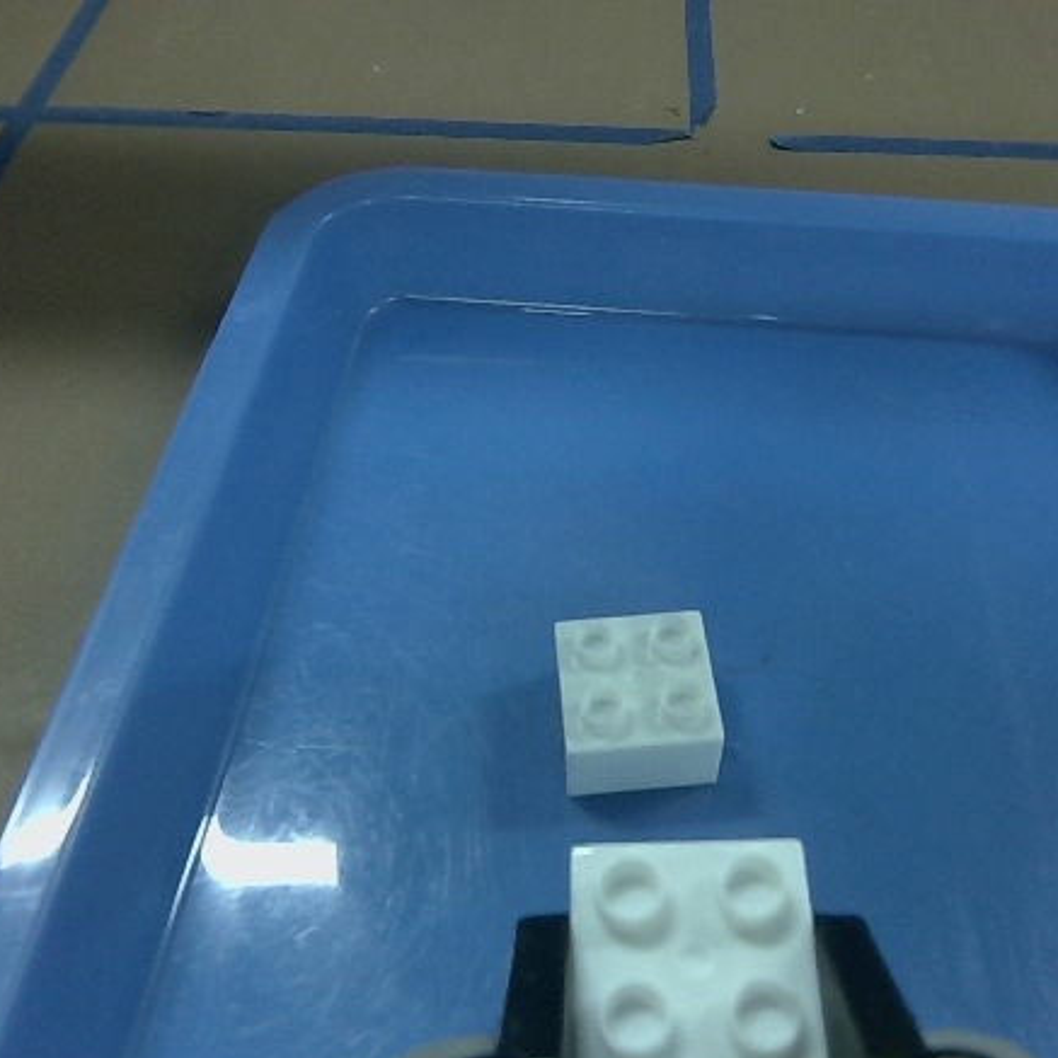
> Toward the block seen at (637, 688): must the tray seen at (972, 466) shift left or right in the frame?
left
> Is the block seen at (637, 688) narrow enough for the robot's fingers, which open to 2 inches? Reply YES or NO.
YES
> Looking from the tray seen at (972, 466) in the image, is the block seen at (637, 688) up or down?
down
